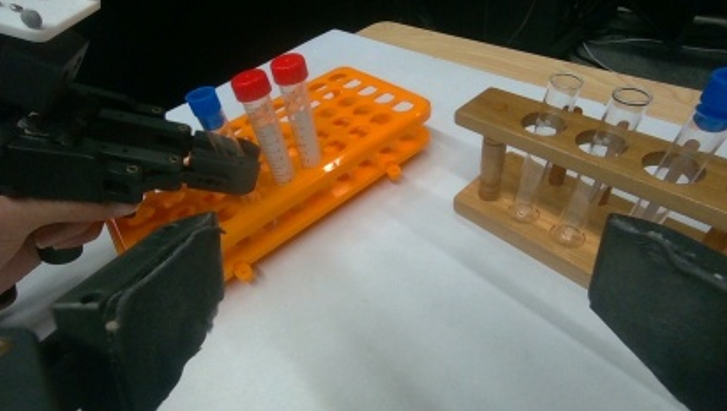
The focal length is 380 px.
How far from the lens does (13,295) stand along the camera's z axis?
247 mm

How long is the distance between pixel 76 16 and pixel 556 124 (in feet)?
0.771

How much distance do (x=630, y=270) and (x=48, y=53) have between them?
0.234 meters

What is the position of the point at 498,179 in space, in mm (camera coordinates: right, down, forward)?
(88, -17, 250)

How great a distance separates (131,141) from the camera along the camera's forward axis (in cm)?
22.9

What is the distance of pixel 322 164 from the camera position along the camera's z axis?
26.8 cm

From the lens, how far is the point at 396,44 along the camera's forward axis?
55.4cm

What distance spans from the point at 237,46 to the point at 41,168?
3.424ft

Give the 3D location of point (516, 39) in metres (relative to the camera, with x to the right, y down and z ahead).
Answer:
(0.583, -0.634, 1.454)

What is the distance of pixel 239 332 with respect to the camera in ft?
0.789

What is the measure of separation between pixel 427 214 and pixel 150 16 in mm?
915

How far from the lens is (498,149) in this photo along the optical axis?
230 millimetres

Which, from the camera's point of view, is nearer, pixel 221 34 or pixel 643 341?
pixel 643 341

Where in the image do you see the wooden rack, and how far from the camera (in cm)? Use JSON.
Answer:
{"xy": [576, 134], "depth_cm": 18.9}

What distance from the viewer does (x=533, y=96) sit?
37.0cm

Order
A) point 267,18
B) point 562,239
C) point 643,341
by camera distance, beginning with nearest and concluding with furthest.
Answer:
point 643,341 → point 562,239 → point 267,18

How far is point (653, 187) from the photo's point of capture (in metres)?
0.159

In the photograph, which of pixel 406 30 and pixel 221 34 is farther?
pixel 221 34
